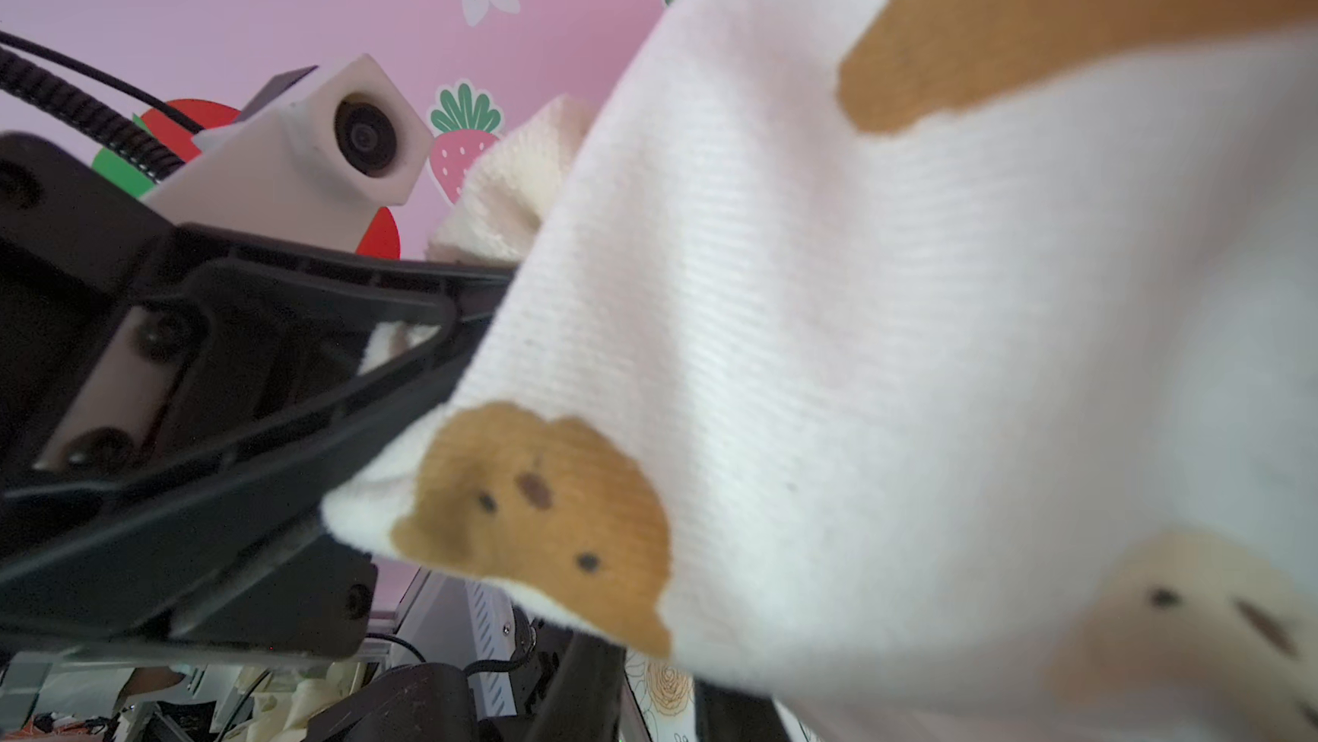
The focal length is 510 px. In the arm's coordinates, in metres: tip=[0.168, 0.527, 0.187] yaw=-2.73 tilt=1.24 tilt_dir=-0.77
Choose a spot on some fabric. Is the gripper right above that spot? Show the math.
Fabric: pixel (842, 376)
Where the gripper would land: (656, 630)
Gap right in the image ≈ 0.057 m
Gap up in the image ≈ 0.016 m
Image right, in the arm's axes = (cos(yaw), sin(yaw)) = (cos(-2.73), sin(-2.73)) = (-0.916, -0.400)
Image up, in the arm's axes = (-sin(yaw), cos(yaw)) = (0.400, -0.916)
Move = gap right * image right + gap up * image up = 0.057 * (-0.916, -0.400) + 0.016 * (0.400, -0.916) = (-0.046, -0.037) m
Target = tip + move = (0.168, 0.527) + (-0.046, -0.037) = (0.122, 0.490) m
Length of the move = sqrt((-0.046)^2 + (-0.037)^2) = 0.059 m
Lined up (within 0.02 m)? 0.059 >= 0.02, so no
